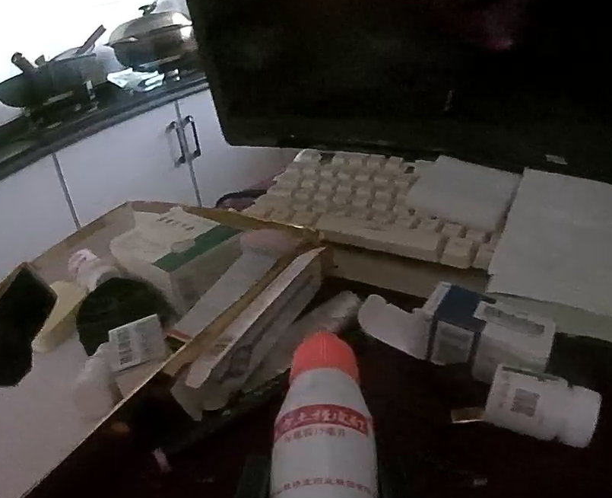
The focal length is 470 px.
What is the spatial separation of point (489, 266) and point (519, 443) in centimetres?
12.1

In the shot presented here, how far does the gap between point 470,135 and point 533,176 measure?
0.216 feet

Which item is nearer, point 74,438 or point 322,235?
point 74,438

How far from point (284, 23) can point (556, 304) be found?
0.338 meters

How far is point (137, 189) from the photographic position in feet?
3.856

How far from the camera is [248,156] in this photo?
4.841ft

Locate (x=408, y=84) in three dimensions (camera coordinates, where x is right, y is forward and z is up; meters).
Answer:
(0.086, 0.387, 0.146)

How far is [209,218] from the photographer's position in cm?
38.7

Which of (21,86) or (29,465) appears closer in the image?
(29,465)

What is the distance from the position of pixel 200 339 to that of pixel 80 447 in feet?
0.288

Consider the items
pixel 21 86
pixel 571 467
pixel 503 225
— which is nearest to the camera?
pixel 571 467

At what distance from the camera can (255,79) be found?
0.465 m

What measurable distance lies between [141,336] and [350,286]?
0.149 m

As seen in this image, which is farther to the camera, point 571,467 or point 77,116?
point 77,116

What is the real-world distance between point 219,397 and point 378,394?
8.6 centimetres

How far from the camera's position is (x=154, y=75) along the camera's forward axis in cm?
121.8

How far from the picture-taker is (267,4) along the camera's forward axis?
0.408 meters

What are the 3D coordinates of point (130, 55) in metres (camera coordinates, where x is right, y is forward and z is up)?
(-0.543, 1.329, 0.634)

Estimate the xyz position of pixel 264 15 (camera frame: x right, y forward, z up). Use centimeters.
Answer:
(-4.0, 41.6, 22.9)

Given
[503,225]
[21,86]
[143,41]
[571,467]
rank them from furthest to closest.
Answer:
[143,41] → [21,86] → [503,225] → [571,467]

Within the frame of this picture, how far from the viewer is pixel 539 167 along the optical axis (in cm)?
35.9

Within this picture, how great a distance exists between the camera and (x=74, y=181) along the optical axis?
1027 millimetres

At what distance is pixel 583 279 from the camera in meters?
0.252
